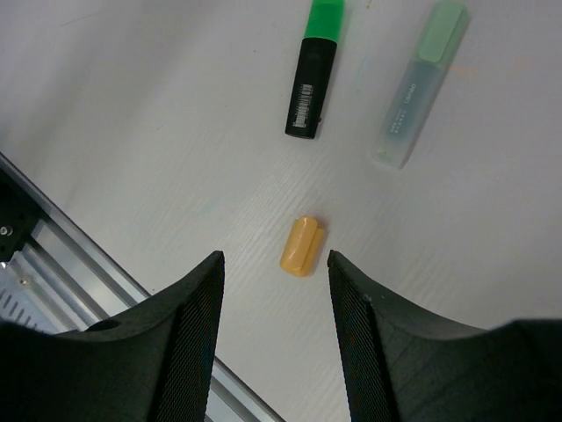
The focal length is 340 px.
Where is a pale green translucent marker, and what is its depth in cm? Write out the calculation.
Location: (448, 24)
Edge pixels: (404, 75), (438, 90)
Size in the image = sqrt((438 - 404)^2 + (90 - 75)^2) = 37 px
Physical size: about 2.6 cm
Distance from the camera = focal length * physical size / size in the image = 340 * 2.6 / 37 = 23.9 cm
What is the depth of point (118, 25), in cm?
32.6
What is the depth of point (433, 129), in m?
0.242
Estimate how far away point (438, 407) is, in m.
0.054
